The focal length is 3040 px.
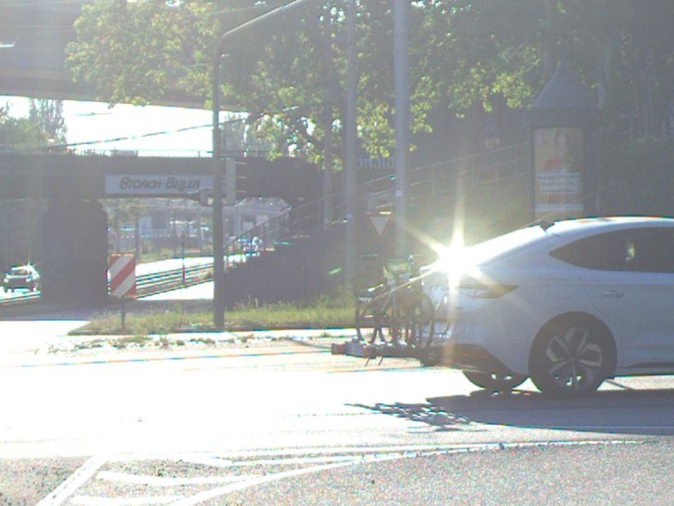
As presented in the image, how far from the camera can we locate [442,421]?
24233mm

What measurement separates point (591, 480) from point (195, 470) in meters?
2.55

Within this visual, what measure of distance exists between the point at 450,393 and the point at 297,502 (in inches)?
421

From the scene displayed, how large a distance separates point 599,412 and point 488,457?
487 cm

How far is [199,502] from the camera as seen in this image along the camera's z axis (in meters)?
17.3

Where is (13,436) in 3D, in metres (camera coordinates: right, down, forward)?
(-2.41, 1.36, 22.72)

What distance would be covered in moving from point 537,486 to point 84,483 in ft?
9.11

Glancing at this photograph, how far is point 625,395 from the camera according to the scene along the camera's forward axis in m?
27.5

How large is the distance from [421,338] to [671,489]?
8.89 meters

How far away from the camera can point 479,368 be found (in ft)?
87.3

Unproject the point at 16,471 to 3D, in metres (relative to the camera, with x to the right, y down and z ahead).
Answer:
(-2.04, 1.38, 19.37)

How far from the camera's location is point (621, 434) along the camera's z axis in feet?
74.4

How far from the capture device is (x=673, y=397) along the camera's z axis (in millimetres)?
27140

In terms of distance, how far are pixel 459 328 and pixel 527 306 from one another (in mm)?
637

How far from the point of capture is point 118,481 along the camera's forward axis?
18672 millimetres

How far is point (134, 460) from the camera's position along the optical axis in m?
20.1

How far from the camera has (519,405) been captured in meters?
25.9

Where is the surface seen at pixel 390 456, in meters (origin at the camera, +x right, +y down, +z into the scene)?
(0.36, 1.37, 20.53)
